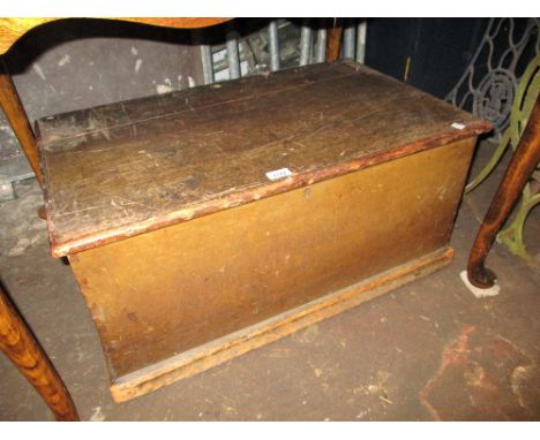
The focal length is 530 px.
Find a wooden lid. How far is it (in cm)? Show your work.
Location: (226, 148)
Edge pixels: (46, 186), (486, 123)
Size in the image = sqrt((486 - 46)^2 + (186 - 123)^2) = 444 px
Real size ≈ 74.9 cm
Distance = focal length * real size / size in the image = 530 * 74.9 / 444 = 89.4 cm
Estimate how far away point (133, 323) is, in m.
0.846
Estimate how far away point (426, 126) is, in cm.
92.4
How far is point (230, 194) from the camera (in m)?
0.786
